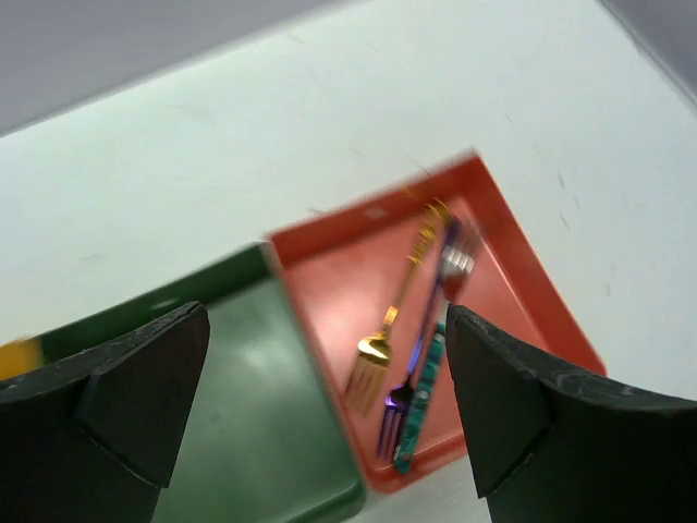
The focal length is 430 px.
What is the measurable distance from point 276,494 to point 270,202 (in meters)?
0.243

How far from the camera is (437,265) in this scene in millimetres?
369

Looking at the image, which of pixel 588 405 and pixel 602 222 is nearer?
pixel 588 405

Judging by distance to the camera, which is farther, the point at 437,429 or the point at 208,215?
the point at 208,215

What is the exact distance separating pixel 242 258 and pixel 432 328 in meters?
0.164

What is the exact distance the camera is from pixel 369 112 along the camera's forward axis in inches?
16.46

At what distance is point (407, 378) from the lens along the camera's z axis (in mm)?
340

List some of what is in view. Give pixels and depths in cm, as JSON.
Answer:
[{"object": "green tray", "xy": [260, 393], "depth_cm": 34.4}, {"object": "gold fork", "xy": [375, 347], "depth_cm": 35.0}, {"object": "red tray", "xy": [339, 279], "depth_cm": 37.0}]

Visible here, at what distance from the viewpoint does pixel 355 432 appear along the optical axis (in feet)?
1.082

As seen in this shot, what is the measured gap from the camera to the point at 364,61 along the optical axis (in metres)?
0.436

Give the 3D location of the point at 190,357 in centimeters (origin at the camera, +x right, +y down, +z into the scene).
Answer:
(-4.6, 2.8, 13.1)

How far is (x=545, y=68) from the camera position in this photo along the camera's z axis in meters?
0.430

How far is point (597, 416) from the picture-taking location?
6.0 cm

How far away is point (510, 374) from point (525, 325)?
289 mm

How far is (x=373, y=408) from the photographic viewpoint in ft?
1.104

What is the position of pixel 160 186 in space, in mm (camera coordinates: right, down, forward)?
(-168, -74, 399)

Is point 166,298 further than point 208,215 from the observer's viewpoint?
No

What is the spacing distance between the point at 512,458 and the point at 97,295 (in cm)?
37.4
